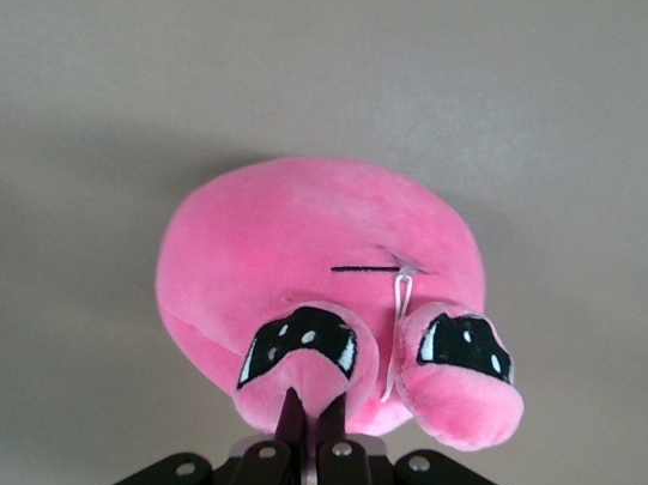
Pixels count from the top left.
(1) how far away is the point at (x=411, y=218) from the camera in this shot
Solution: 25.2cm.
(2) what depth is the point at (x=294, y=168) at
Solution: 30.9cm.
(3) Judging by depth only, is the point at (x=326, y=181) nearer to the viewer than the point at (x=524, y=311)? Write 1 for yes and 0 for no.
Solution: 1
(4) What's the 3D distance the point at (x=294, y=168) to the point at (x=411, y=218)?
Solution: 9.6cm.
